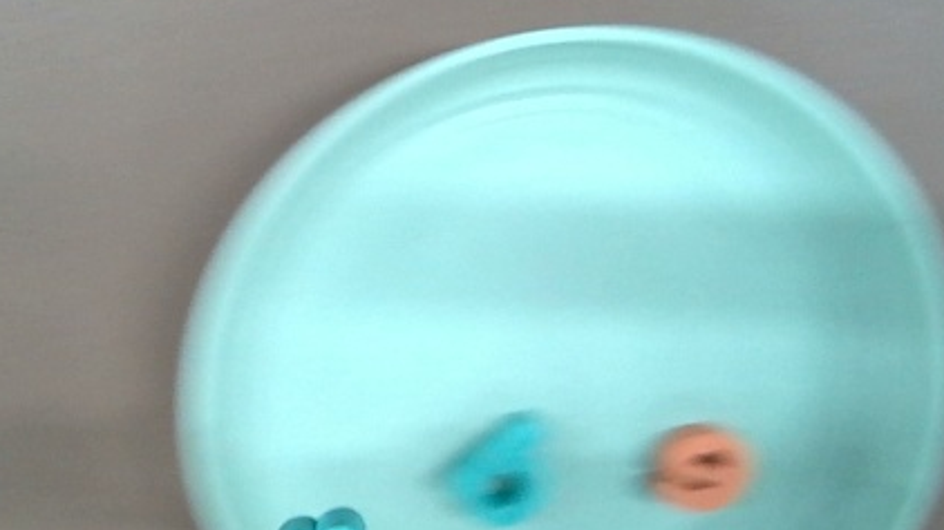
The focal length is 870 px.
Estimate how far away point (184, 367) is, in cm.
24.8
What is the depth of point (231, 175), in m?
0.235
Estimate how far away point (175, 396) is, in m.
0.251
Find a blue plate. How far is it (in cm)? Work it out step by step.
Location: (625, 233)
Endpoints: (250, 199), (924, 515)
Size in the image = √((924 − 250)² + (515 − 199)²) = 744 px
True size ≈ 19.7 cm
Distance from the camera = focal length × true size ÷ size in the image = 870 × 19.7 ÷ 744 = 23.0 cm
